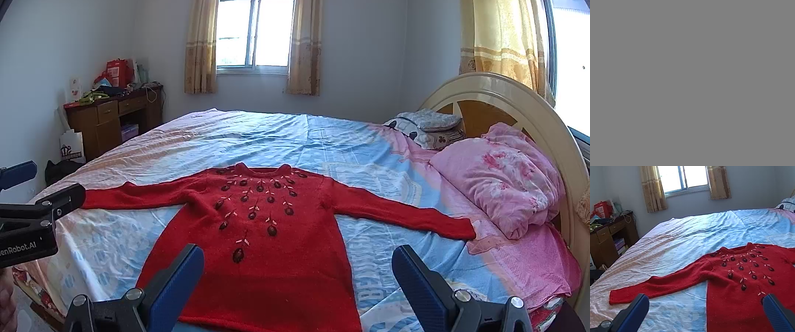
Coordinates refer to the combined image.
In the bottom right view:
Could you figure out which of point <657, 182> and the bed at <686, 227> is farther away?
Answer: Point <657, 182> lies farther out.
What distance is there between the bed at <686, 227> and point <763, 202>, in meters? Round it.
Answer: It comes to 1.78 m.
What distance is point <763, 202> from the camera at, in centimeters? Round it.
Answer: Point <763, 202> sits about 215 cm away.
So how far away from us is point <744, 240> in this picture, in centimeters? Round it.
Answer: Looks like 72 cm.
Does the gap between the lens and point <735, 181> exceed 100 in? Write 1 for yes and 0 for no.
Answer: 0
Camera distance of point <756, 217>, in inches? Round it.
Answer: 45 in.
